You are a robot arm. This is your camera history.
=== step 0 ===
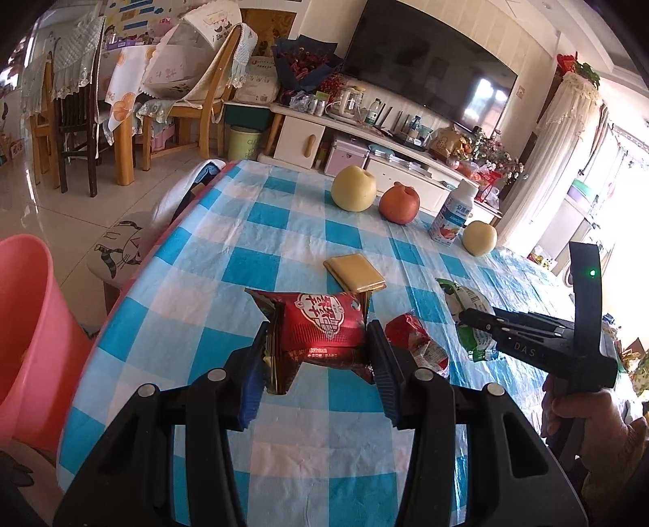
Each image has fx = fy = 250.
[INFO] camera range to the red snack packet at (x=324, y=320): 10.3 cm
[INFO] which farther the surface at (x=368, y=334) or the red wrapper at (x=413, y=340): The red wrapper at (x=413, y=340)
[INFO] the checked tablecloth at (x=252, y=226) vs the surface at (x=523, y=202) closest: The checked tablecloth at (x=252, y=226)
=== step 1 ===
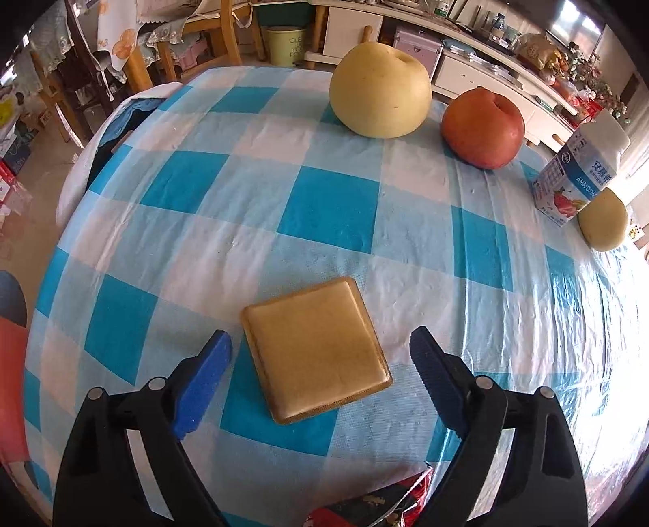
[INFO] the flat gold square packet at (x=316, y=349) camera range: 11.0 cm
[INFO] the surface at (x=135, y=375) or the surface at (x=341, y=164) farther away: The surface at (x=341, y=164)
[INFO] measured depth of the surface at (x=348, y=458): 9.7 cm
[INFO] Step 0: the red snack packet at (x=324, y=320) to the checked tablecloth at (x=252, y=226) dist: 24.4 cm
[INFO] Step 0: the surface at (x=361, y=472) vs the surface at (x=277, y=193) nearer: The surface at (x=361, y=472)
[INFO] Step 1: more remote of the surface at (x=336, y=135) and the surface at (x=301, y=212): The surface at (x=336, y=135)
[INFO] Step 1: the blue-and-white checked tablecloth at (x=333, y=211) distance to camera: 15.0 cm
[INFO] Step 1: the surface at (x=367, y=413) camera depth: 10.7 cm
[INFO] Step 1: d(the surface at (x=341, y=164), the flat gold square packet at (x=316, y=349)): 12.4 cm
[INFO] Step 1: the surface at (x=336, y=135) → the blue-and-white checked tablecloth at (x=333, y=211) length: 7.5 cm
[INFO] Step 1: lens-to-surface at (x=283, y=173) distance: 15.9 cm
